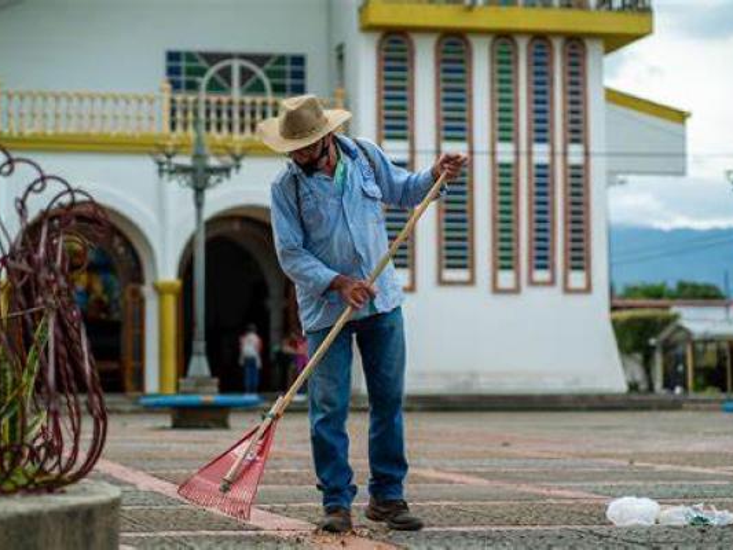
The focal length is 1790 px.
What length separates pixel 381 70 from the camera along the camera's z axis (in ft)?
103

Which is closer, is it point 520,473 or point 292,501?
point 292,501

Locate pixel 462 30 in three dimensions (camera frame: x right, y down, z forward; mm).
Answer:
(1695, -4298, 31561)

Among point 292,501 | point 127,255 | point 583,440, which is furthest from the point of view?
point 127,255

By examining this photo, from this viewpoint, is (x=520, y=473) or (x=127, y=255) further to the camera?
(x=127, y=255)

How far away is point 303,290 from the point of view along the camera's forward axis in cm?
676

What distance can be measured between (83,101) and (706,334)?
26.4 meters

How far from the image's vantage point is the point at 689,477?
9982 millimetres

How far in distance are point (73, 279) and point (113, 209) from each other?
2613cm

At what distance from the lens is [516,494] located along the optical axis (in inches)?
337

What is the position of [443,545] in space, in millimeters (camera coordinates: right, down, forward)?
(256, 897, 5949)

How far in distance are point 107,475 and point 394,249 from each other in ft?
13.3

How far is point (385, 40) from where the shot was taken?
31.5m

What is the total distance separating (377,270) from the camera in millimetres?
6594

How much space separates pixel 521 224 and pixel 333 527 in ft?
84.2

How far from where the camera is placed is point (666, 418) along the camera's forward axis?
81.9 ft

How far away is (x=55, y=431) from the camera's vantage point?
467 cm

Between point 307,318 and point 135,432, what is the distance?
470 inches

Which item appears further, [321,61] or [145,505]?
[321,61]

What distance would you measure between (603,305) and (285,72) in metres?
7.40

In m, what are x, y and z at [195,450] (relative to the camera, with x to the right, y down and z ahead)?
(-1.30, 1.34, 13.71)

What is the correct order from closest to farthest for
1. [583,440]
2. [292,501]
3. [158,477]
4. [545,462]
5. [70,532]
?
[70,532]
[292,501]
[158,477]
[545,462]
[583,440]

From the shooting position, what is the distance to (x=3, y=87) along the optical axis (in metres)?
31.9
